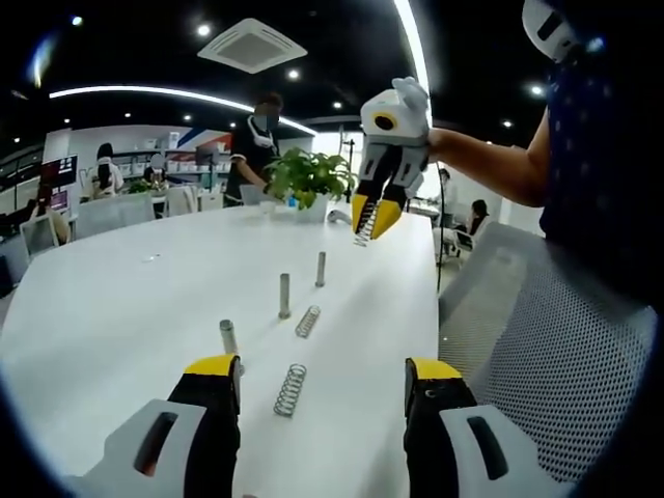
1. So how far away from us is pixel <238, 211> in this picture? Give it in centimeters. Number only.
113.8
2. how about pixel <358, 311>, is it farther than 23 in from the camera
nope
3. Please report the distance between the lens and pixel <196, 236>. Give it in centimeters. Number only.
61.2
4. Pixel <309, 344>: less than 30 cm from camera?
yep
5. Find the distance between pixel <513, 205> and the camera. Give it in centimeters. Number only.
295.9
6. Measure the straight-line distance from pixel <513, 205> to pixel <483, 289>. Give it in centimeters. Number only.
436.3
